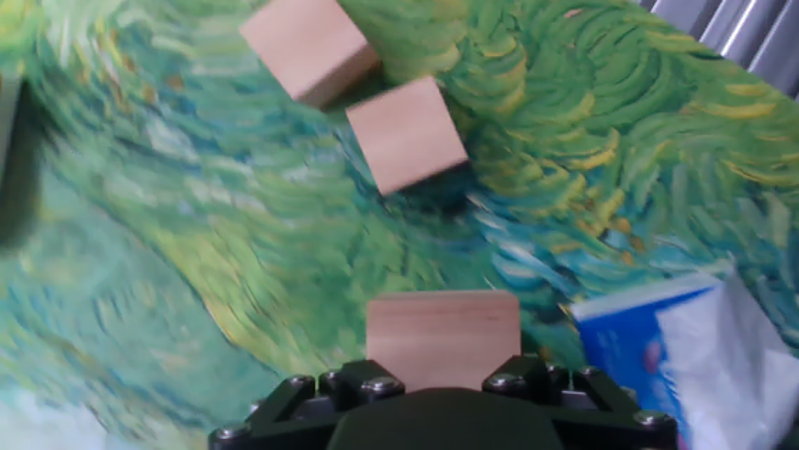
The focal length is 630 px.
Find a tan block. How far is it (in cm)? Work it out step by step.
Position in the image: (304, 37)
Edges: (272, 74), (347, 14)
Apparent size = sqrt((347 - 272)^2 + (74 - 14)^2) = 96 px
True size ≈ 6.1 cm
Depth = focal length * true size / apparent size = 630 * 6.1 / 96 = 40.0 cm
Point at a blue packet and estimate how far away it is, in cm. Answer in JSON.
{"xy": [616, 324], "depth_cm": 40.5}
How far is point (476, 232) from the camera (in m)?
0.456
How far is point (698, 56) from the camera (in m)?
0.449
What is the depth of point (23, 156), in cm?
47.1
